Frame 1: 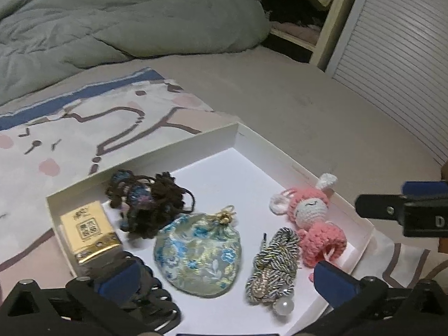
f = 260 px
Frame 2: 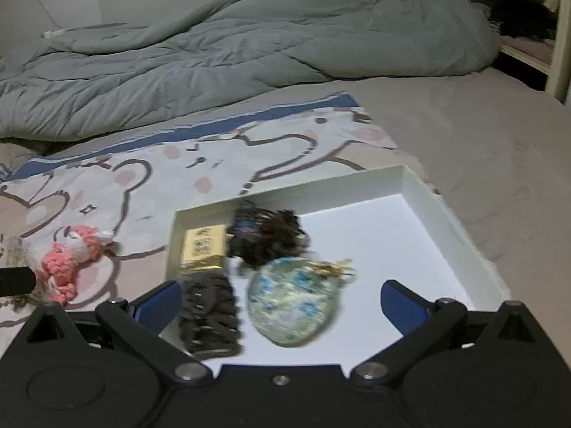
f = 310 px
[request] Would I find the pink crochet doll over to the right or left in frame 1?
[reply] right
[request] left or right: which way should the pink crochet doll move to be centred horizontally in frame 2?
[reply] right
